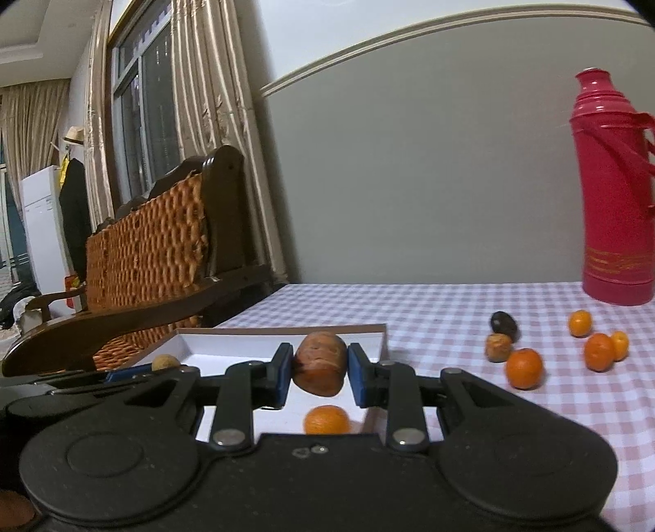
Imagine someone sliding the brownish fruit located at (319, 366) over to the tangerine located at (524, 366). Right or left, in the image?
right
In comparison with the brownish fruit located at (319, 366), is the dark fruit located at (503, 324) positioned left or right in the photo?
right
Is the brownish fruit located at (319, 366) supposed to come closer to the camera or go farther from the camera to get to the dark fruit located at (503, 324)?
farther
Quick check: is the brownish fruit located at (319, 366) more than 6 cm wide? Yes or no?
no
From the camera's point of view, does the tangerine need to move closer or farther to get to the brownish fruit located at (319, 366)?
closer
